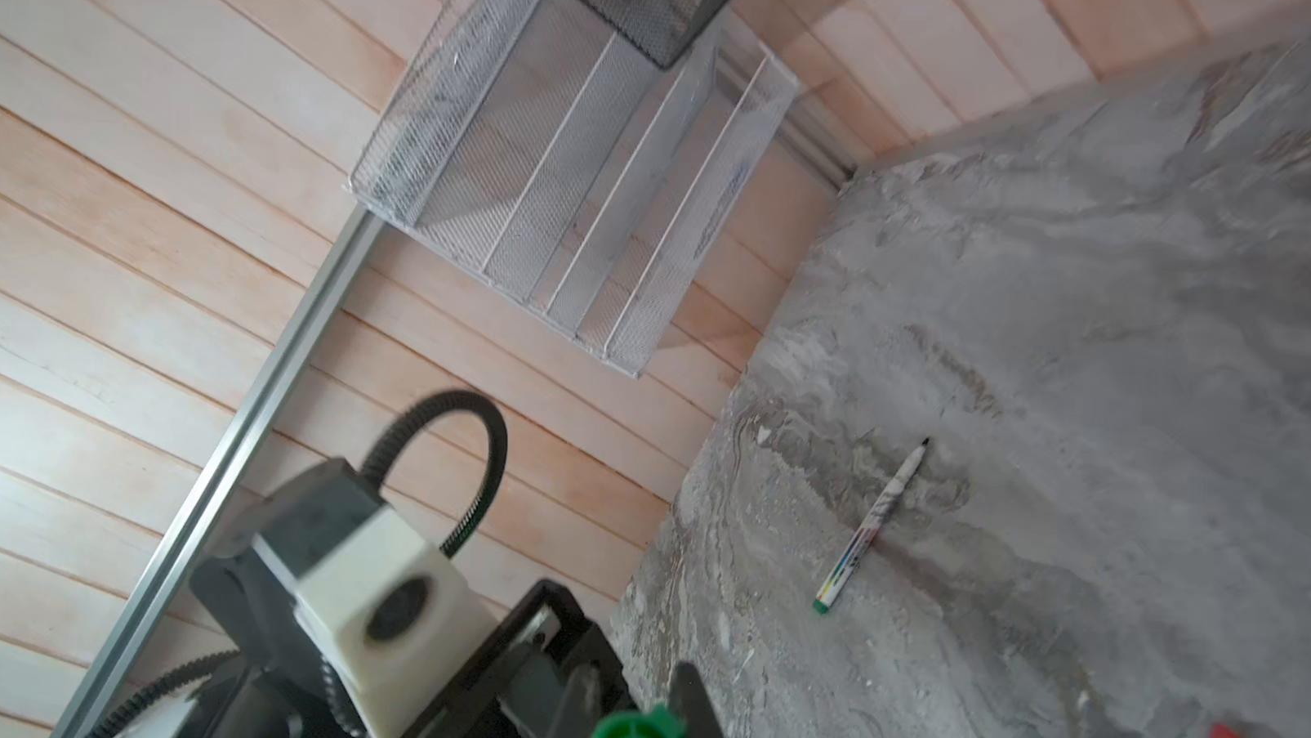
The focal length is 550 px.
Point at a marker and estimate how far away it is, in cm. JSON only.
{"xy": [869, 529], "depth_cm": 38.9}
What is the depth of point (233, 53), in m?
0.521
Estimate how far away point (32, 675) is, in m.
0.550
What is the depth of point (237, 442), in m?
0.547
